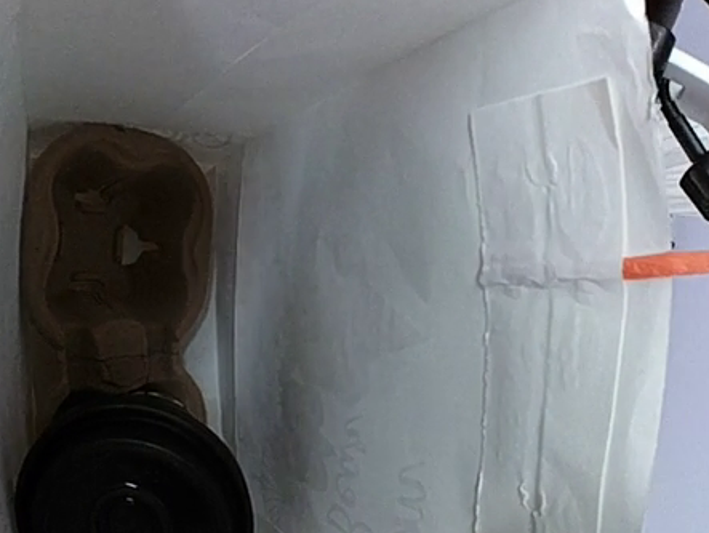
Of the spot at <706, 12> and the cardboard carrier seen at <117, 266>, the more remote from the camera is the spot at <706, 12>.
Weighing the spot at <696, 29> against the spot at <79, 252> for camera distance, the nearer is the spot at <79, 252>.
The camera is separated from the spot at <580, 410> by 119 mm.
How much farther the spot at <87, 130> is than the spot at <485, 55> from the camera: 109 mm.
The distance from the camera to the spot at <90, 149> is 262 mm.
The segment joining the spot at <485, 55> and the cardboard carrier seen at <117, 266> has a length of 218 mm.
